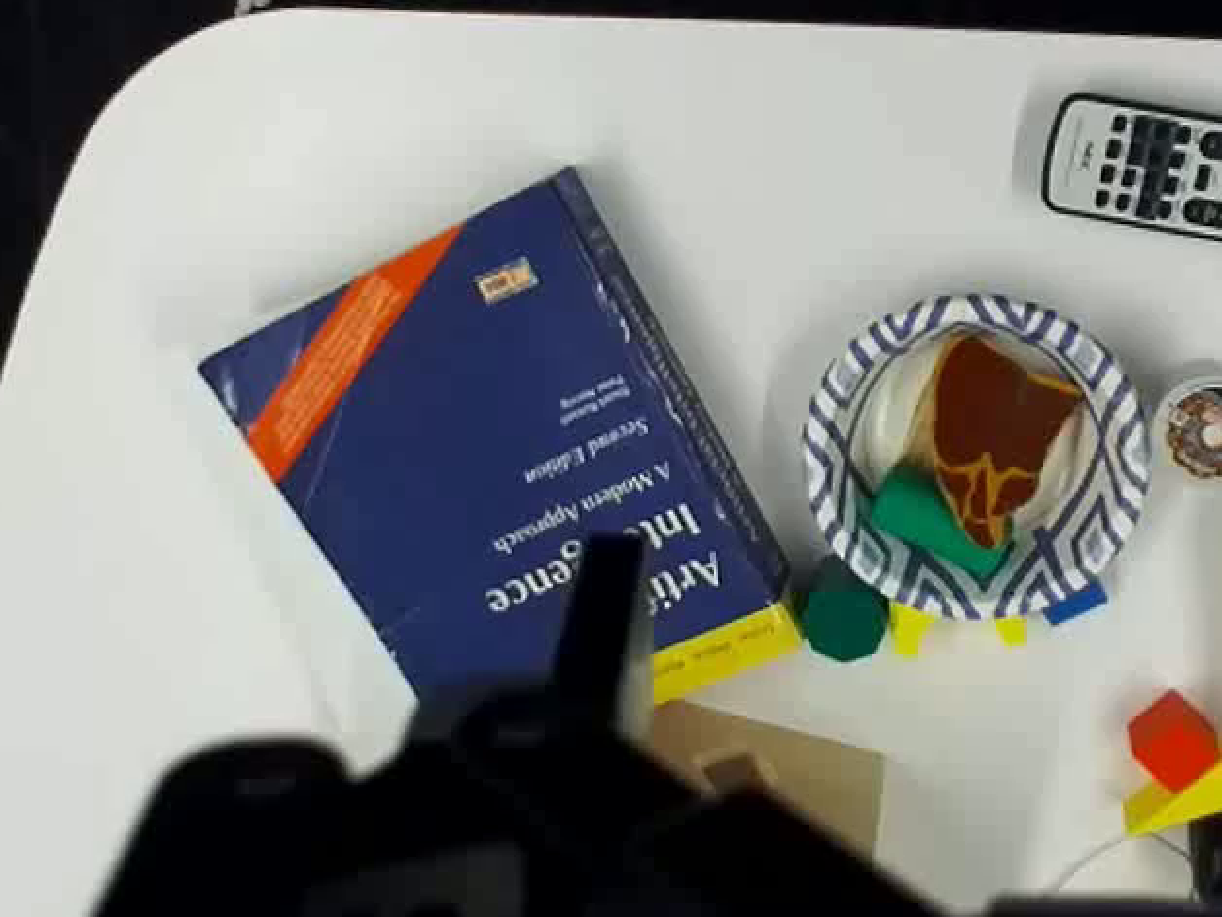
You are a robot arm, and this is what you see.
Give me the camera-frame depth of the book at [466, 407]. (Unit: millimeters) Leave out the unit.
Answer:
639
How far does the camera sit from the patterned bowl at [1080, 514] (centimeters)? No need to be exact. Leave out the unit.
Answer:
63
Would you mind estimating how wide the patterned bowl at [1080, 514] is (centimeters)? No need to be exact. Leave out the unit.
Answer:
15
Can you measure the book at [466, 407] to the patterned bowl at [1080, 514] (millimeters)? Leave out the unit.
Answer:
278
